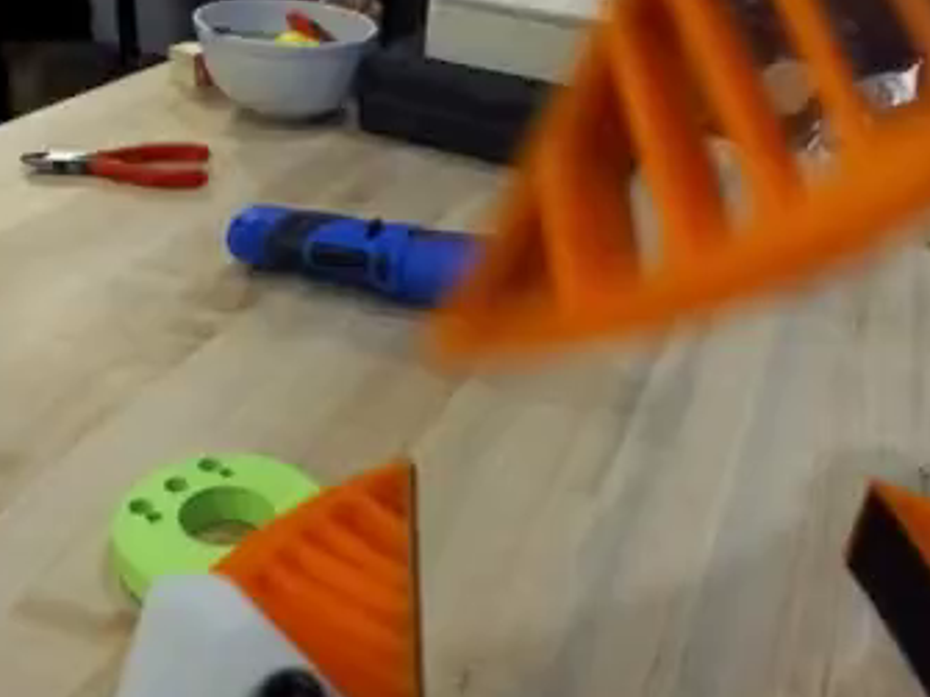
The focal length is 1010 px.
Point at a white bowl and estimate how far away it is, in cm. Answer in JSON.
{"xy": [281, 79], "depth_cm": 79.5}
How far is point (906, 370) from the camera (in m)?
0.586
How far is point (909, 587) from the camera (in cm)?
17.8
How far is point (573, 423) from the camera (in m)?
0.513
